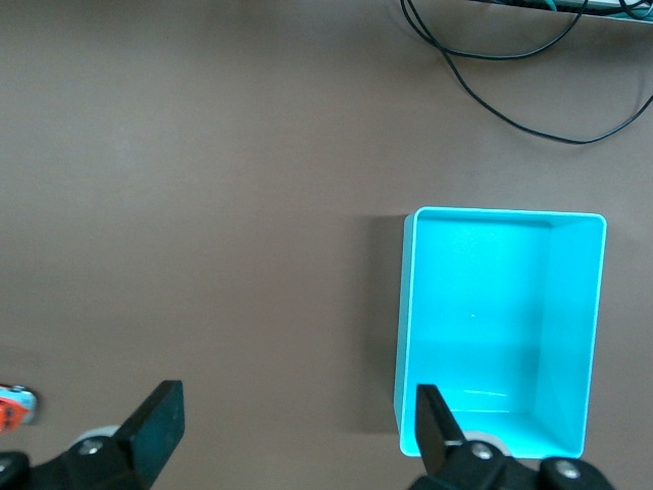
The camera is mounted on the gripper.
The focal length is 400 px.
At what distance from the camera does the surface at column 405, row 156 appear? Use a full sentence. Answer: Relative to the camera, the surface at column 405, row 156 sits at a depth of 57.3 centimeters.
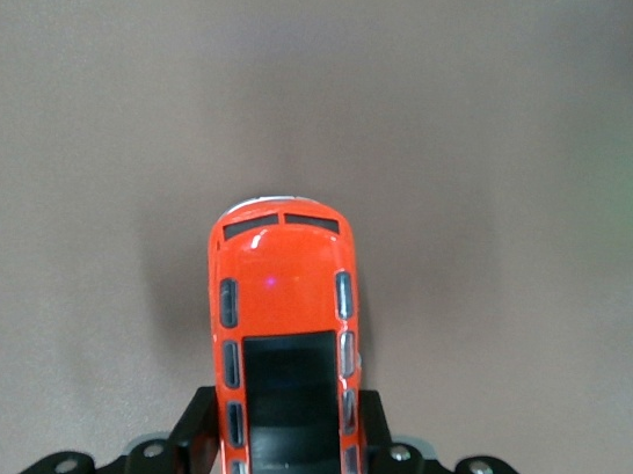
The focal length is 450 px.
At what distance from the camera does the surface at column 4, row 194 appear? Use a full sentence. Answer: Relative to the camera, the surface at column 4, row 194 sits at a depth of 16.7 centimeters.
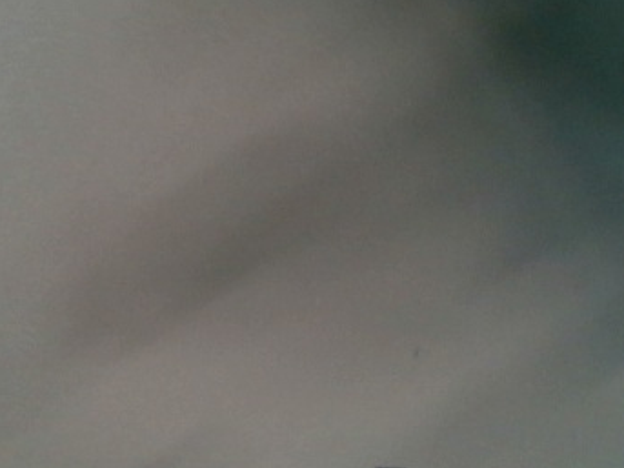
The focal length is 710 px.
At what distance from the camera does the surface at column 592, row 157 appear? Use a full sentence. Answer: Relative to the camera, the surface at column 592, row 157 sits at a depth of 25.1 centimeters.
